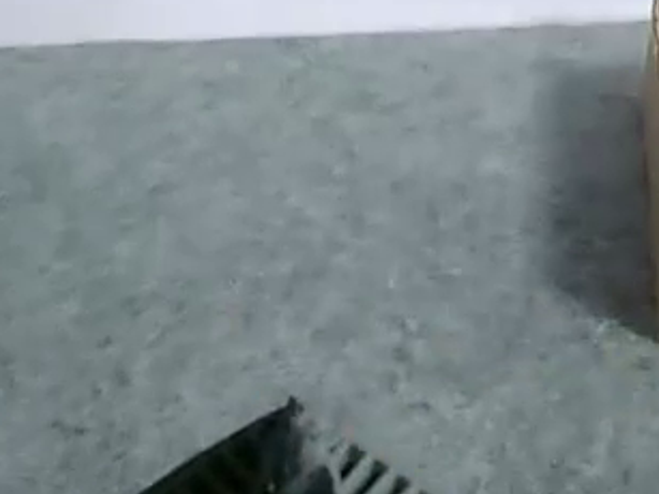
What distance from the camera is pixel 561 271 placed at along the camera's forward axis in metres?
0.344

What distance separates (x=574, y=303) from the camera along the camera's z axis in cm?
33.1

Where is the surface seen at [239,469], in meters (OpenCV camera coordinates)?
(-0.011, 0.026, 0.113)

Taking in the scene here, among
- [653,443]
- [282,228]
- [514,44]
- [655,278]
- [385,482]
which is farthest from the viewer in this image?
[514,44]

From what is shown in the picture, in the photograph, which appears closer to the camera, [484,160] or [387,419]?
[387,419]

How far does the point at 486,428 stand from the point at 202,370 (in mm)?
95

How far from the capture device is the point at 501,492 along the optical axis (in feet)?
0.898

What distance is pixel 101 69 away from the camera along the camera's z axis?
479mm

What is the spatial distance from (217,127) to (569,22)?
7.45 inches

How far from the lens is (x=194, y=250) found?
14.47 inches

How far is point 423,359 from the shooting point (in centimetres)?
31.6

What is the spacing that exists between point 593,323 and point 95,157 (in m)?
0.222

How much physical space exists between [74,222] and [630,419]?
22.4cm

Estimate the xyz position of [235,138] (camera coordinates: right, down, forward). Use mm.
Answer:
(-41, -47, 426)

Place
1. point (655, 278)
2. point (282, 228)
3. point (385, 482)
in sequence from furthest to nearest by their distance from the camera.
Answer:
point (282, 228) → point (655, 278) → point (385, 482)

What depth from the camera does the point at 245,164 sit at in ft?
1.342

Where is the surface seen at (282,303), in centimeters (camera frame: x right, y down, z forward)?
(-1.7, 2.0, 34.1)

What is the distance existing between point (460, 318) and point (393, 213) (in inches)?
2.51

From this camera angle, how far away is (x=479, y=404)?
30.0cm

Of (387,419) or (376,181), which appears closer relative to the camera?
(387,419)

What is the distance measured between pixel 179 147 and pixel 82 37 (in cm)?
11.7

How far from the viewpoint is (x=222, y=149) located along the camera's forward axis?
1.379ft
